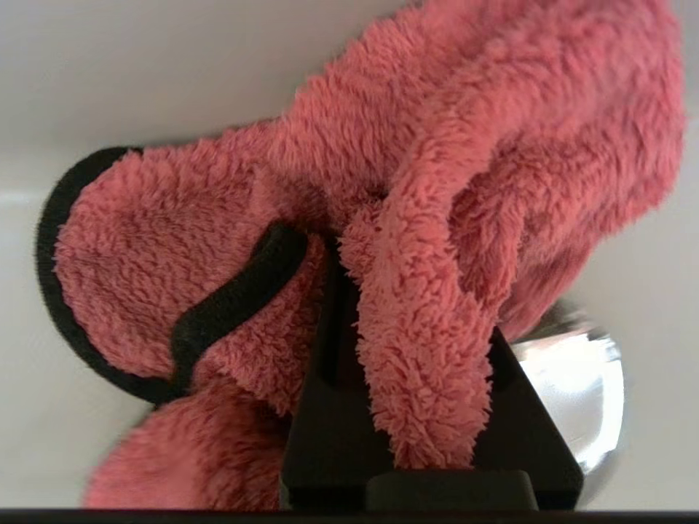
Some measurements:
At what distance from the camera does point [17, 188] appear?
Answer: 12.9 cm
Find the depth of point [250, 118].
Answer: 12.4 cm
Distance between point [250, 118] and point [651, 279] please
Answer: 12.0 cm
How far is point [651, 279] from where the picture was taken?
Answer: 13.3 cm
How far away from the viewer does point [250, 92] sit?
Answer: 12.3 cm
